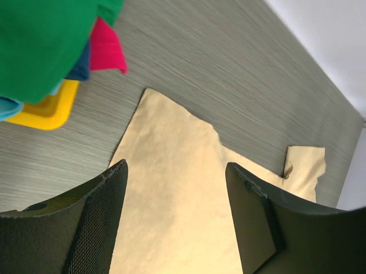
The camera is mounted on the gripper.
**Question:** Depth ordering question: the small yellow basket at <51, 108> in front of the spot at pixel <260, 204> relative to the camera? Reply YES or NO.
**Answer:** NO

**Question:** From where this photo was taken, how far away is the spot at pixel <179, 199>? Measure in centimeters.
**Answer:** 38.1 cm

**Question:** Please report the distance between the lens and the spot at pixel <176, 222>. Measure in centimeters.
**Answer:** 38.5 cm

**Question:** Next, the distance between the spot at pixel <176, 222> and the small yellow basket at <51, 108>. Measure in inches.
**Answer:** 10.7 in

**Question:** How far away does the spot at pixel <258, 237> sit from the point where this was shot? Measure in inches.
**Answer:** 3.5 in

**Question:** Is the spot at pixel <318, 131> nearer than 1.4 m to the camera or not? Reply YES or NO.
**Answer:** YES

